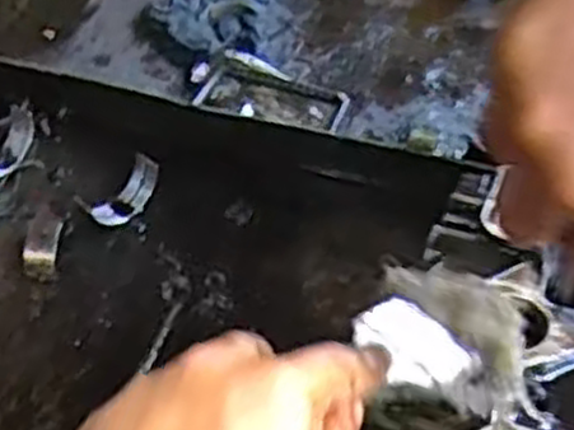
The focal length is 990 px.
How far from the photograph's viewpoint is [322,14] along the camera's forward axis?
1025 mm

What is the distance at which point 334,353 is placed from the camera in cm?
35.0

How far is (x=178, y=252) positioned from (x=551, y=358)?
404mm

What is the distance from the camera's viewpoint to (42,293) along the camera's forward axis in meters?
0.767

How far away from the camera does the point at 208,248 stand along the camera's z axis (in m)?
0.792

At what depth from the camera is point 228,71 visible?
90.3cm

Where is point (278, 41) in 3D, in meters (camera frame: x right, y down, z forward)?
(-0.009, -0.171, 0.984)

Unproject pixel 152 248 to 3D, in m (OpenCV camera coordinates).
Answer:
(-0.110, 0.027, 0.797)

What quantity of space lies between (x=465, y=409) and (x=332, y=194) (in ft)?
1.318

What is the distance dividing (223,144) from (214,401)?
571mm

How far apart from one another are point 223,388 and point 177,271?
0.476 meters

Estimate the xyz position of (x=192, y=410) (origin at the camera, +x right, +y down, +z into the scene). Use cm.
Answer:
(-2.9, 6.1, 30.4)

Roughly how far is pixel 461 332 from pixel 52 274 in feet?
1.440

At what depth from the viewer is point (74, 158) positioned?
873 millimetres

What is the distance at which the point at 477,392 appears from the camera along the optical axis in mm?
418

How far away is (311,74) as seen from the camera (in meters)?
0.957

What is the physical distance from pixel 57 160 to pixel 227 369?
598mm

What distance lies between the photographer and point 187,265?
78.2 cm
